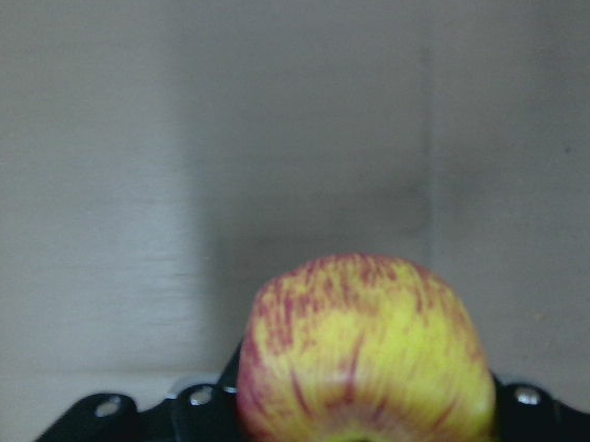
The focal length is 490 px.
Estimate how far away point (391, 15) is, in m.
0.205
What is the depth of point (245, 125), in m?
0.214
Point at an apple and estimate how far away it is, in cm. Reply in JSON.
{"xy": [363, 352], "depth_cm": 10.5}
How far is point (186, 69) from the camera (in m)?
0.214
